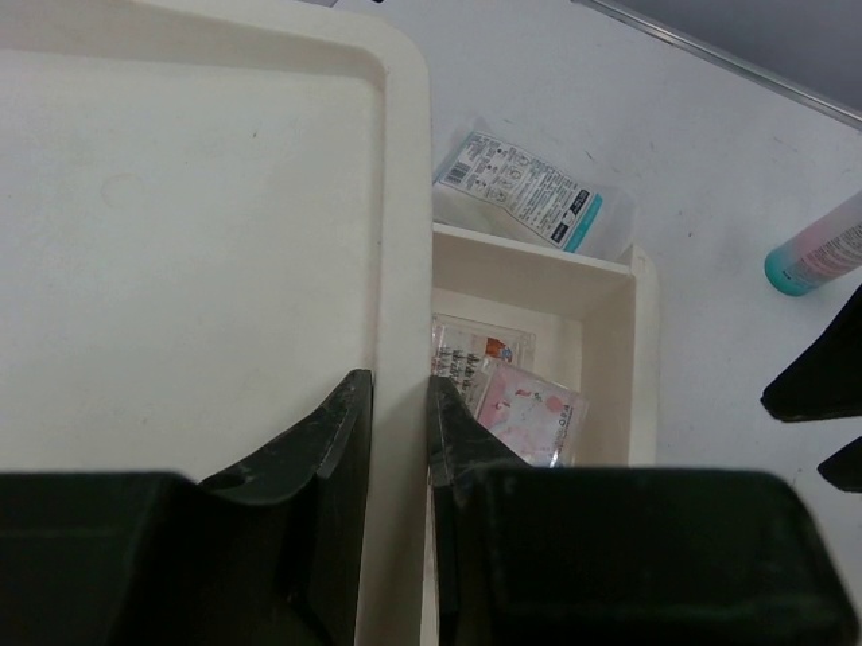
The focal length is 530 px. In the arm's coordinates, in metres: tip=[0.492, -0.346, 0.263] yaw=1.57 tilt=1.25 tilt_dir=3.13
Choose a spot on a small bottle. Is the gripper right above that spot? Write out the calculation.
Small bottle: pixel (824, 252)
Where the gripper would land: (402, 387)
Offset right in the picture ≈ 0.308 m
Offset up in the picture ≈ 0.152 m
Picture right, in the arm's axes = (cos(yaw), sin(yaw)) = (cos(1.57), sin(1.57)) = (0.001, 1.000)
Picture up, in the arm's axes = (-sin(yaw), cos(yaw)) = (-1.000, 0.001)
Move = offset right · picture right + offset up · picture up = 0.308 · (0.001, 1.000) + 0.152 · (-1.000, 0.001) = (-0.152, 0.308) m
Target = tip + move = (0.492, -0.346) + (-0.152, 0.308) = (0.340, -0.038) m
Length of the move = √((-0.152)² + 0.308²) = 0.343 m
Lined up (within 0.02 m)? 0.343 ≥ 0.02, so no
